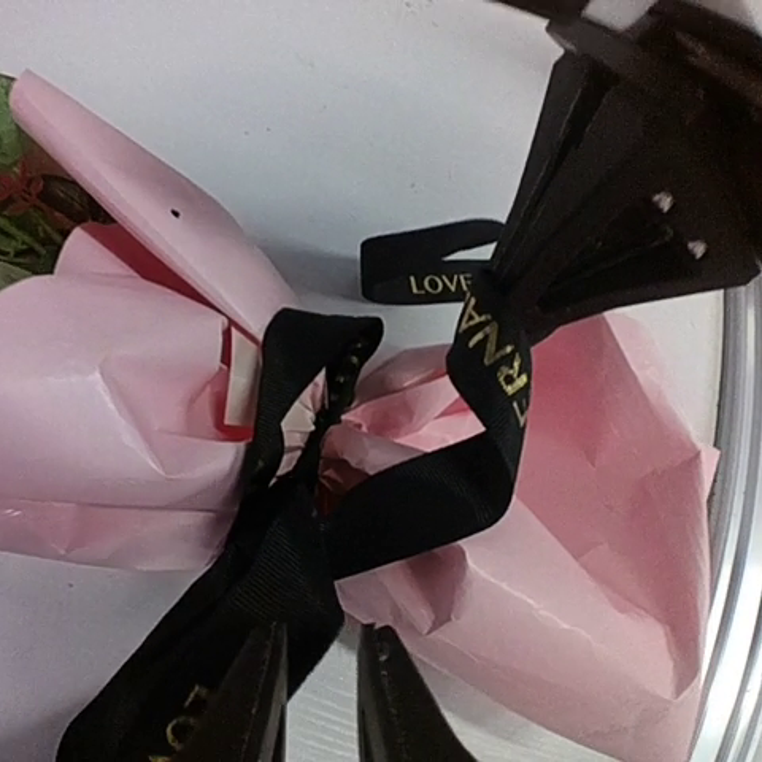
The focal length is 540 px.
You point straight at the pink paper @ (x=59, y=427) after moving 6 cm to the left and 3 cm up.
In the gripper's forward direction, the gap from the tips to the pink paper measures 3 cm.
The side of the gripper that the black lettered ribbon @ (x=273, y=575) is on is the left.
